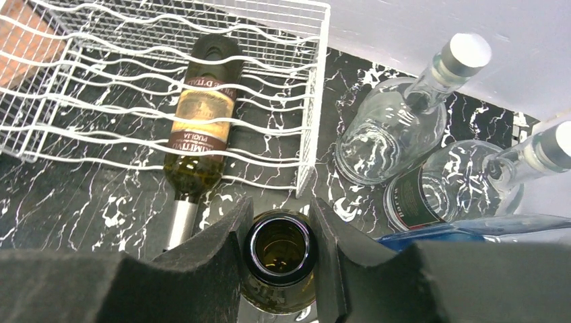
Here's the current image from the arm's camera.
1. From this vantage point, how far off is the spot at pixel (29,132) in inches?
15.0
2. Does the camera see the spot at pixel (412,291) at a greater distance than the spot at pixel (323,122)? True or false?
false
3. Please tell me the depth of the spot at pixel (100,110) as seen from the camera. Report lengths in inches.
16.7
